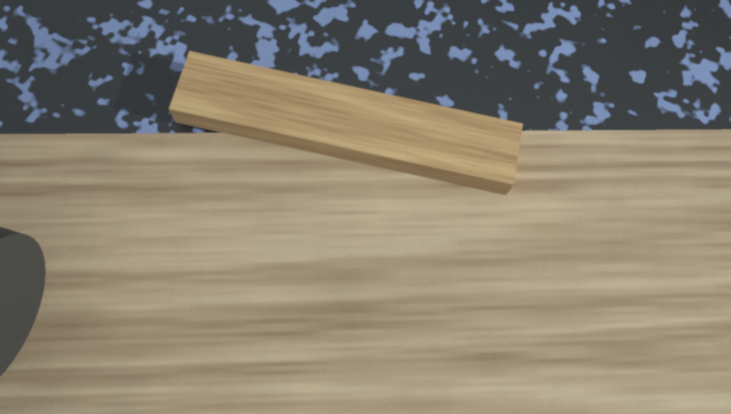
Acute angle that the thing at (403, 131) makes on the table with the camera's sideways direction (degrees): 12°
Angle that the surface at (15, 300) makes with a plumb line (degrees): 0°
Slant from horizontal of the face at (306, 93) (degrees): 0°
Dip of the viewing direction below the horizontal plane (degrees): 71°
